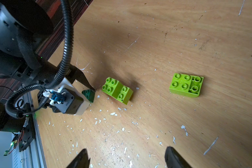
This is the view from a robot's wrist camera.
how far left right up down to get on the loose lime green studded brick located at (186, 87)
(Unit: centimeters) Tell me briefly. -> Roughly 10.4cm to the right and 1.0cm up.
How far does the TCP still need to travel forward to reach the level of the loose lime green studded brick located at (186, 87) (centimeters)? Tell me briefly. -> Estimated 11.1cm.
